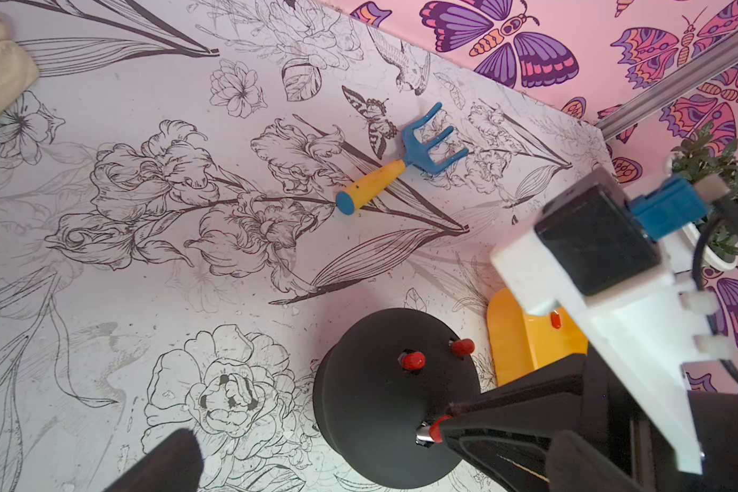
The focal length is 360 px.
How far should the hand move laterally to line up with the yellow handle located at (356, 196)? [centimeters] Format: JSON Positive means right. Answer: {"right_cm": -2.0}
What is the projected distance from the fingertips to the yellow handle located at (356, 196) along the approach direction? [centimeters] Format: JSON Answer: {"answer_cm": 28.5}
